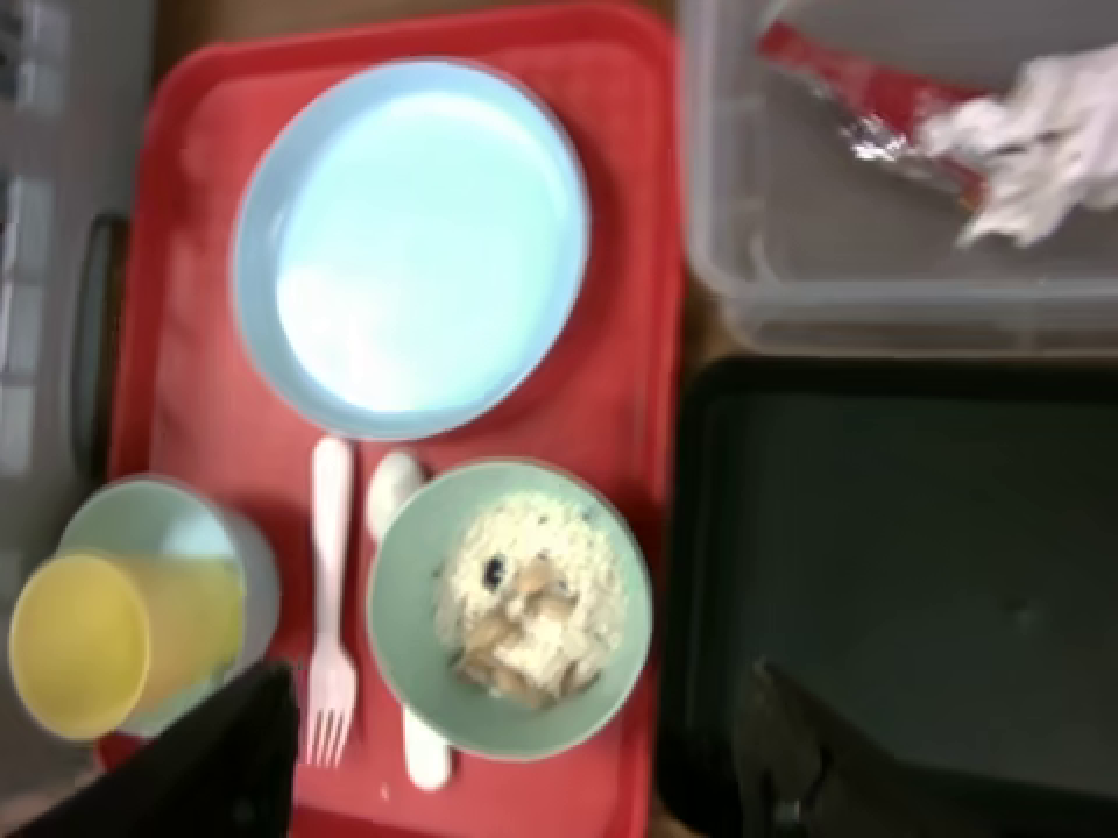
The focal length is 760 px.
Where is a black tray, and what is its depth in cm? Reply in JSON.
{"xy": [970, 534], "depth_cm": 29.6}
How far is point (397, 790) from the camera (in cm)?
35.9
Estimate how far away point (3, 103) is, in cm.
36.1
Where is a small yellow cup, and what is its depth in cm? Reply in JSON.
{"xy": [152, 625], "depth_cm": 30.5}
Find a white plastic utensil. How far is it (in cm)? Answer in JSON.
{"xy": [331, 671], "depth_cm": 36.7}
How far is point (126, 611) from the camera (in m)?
0.339
